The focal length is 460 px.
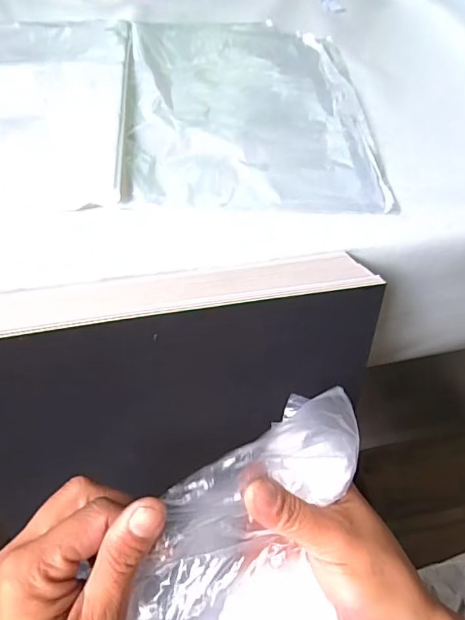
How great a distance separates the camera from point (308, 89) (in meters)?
0.446

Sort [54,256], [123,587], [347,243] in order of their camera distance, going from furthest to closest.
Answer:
[347,243] > [54,256] > [123,587]

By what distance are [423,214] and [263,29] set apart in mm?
349

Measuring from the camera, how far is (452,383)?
1.163 metres

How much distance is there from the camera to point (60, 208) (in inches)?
12.14

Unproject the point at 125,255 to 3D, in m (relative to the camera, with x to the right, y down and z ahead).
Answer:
(-0.069, -0.035, 0.300)

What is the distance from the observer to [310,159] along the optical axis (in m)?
0.369

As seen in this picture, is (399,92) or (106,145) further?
(399,92)

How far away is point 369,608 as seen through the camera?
0.217 metres

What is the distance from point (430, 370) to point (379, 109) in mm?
878

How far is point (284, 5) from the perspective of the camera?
2.016ft

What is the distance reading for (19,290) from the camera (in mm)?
276

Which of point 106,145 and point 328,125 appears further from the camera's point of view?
point 328,125

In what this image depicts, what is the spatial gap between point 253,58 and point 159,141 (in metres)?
0.191

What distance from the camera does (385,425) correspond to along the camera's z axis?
3.932 feet

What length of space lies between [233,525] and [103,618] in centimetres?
7.0

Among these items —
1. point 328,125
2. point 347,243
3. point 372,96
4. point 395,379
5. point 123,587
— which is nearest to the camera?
point 123,587

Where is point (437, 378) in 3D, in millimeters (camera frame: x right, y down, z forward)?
(516, 172, 1166)

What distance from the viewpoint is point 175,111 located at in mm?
400

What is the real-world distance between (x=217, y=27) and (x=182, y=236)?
0.361 metres

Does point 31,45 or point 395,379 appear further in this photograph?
point 395,379

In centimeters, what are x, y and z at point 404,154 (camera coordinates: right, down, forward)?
(14.6, -13.2, 39.4)

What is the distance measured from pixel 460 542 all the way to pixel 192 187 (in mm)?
843
